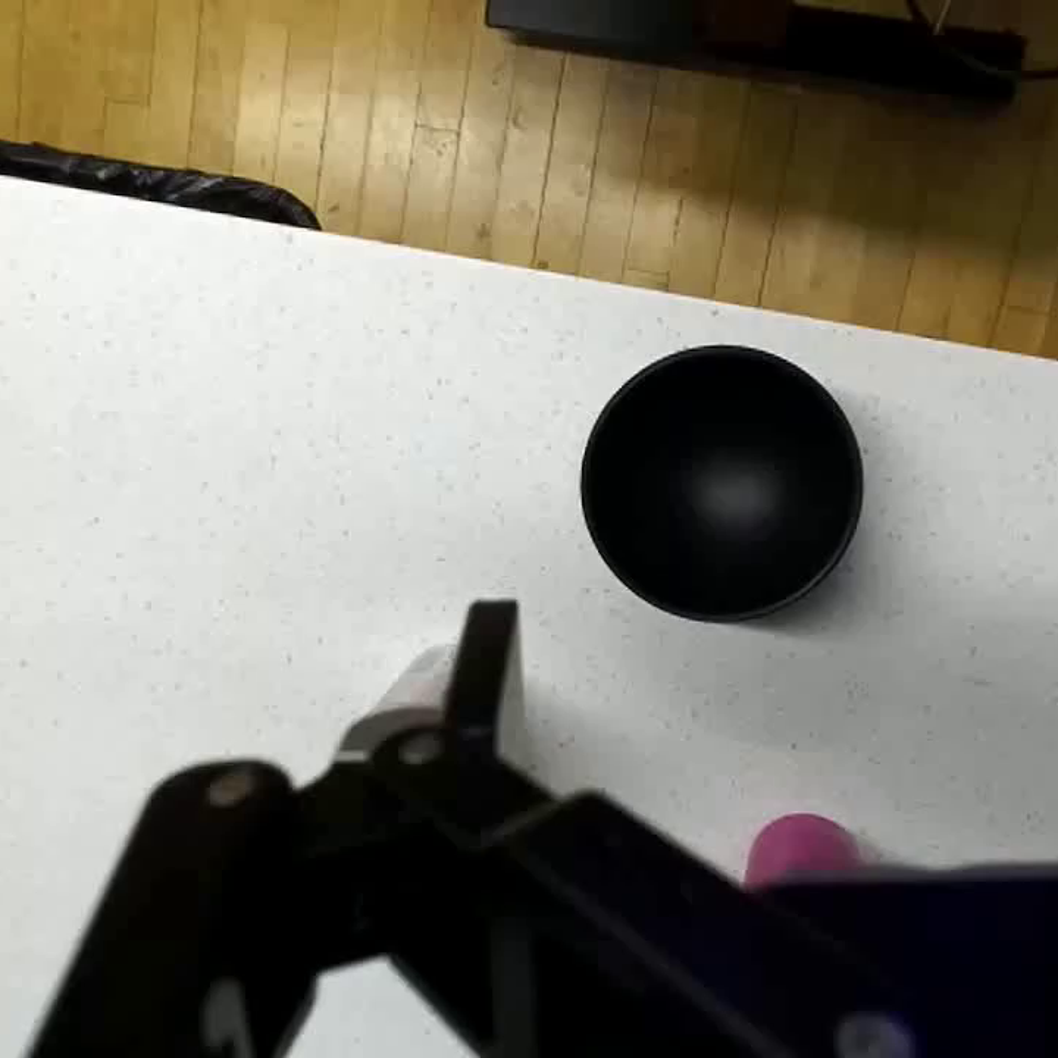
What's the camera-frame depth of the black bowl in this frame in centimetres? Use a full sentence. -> The black bowl appears at a camera distance of 52.5 cm.
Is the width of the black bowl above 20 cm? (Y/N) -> N.
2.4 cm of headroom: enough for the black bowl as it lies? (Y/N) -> N.
